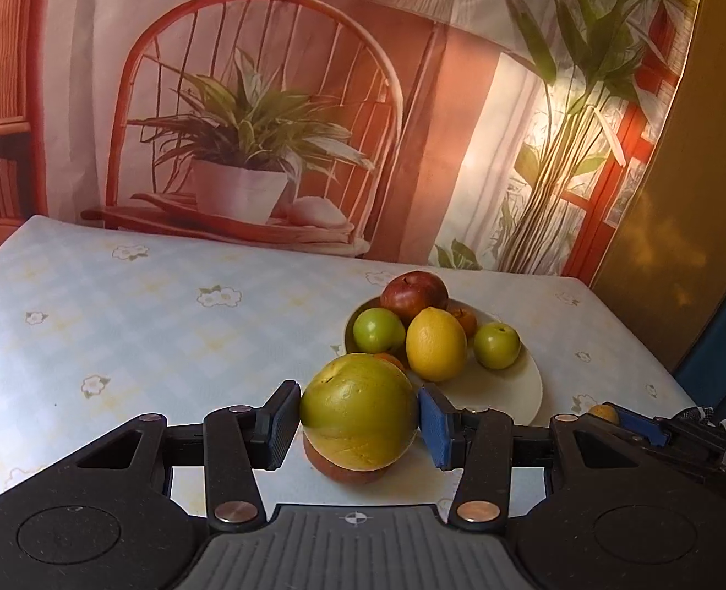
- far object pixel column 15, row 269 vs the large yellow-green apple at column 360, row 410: pixel column 15, row 269
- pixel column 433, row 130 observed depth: 55.5 cm
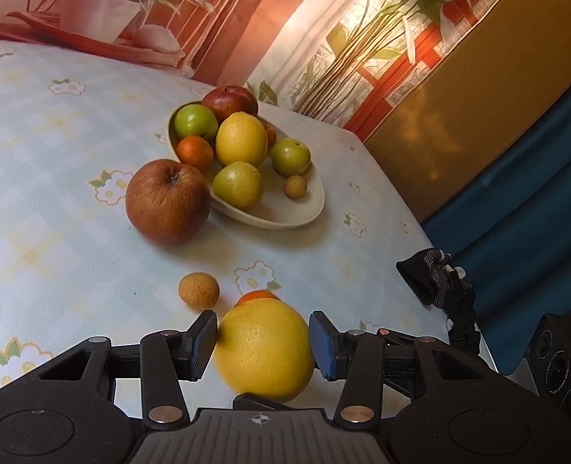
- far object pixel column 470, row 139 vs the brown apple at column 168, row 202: pixel column 470, row 139
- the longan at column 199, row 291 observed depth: 21.3 cm
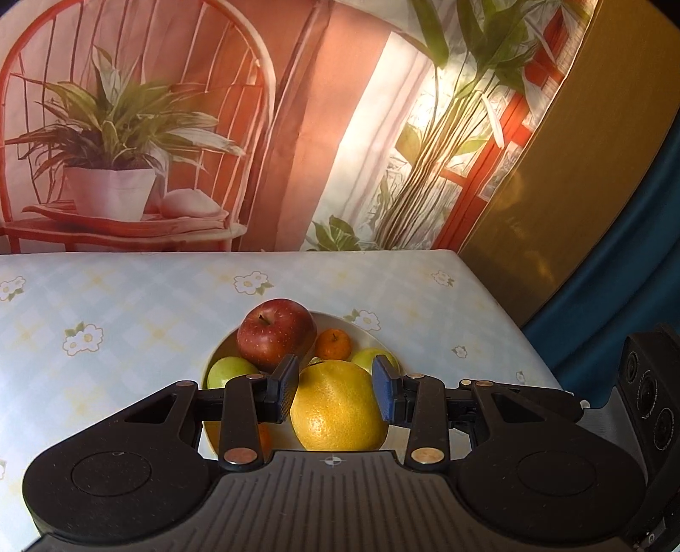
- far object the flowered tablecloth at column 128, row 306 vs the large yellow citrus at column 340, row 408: the flowered tablecloth
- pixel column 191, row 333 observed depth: 28.4 cm
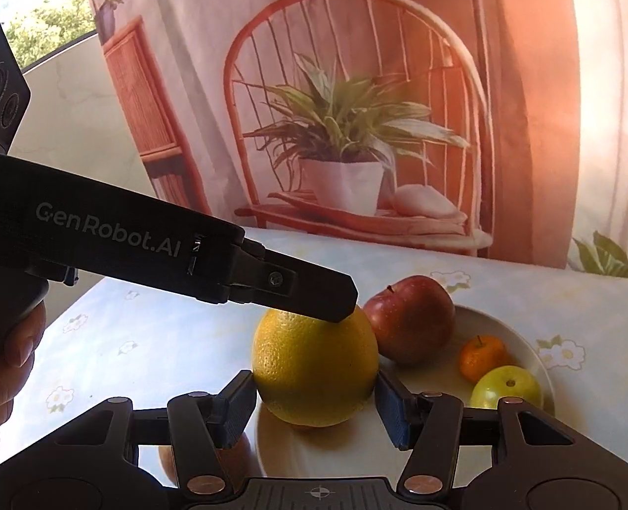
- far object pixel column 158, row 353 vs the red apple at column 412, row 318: pixel column 158, row 353
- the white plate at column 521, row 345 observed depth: 22.2 cm
